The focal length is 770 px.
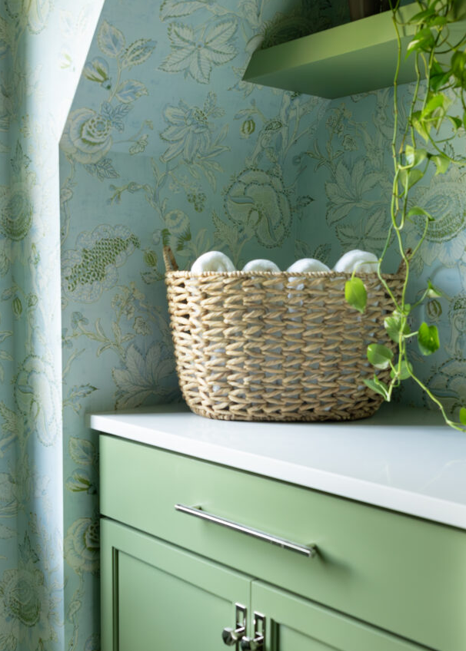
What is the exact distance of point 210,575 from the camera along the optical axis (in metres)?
1.28

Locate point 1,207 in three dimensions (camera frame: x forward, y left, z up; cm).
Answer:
(168, 49, 25)

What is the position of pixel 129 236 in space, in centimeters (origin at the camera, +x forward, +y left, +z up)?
(163, 22, 19)

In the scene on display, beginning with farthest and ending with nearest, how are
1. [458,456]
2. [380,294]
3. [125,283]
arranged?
[125,283] → [380,294] → [458,456]

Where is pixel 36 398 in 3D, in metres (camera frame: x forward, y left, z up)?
(1.64, 0.41, -0.15)

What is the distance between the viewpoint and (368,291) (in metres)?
1.36

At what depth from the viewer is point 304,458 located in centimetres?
112

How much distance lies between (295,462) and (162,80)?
82cm

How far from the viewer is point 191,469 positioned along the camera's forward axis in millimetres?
1304

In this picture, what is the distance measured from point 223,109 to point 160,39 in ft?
0.75

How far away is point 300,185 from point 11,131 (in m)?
0.66

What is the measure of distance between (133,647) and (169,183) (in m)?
0.94

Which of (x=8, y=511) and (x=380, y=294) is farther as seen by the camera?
(x=8, y=511)

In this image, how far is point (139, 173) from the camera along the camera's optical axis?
1.63 meters

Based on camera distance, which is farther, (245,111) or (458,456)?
(245,111)

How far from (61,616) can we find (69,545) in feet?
0.47

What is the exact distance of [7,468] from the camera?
1.72 m

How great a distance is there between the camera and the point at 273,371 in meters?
1.38

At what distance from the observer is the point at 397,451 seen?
3.81ft

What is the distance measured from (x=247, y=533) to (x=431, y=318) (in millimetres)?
634

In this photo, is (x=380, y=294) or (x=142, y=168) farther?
(x=142, y=168)

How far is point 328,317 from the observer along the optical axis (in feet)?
4.46

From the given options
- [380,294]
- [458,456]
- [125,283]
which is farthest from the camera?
[125,283]
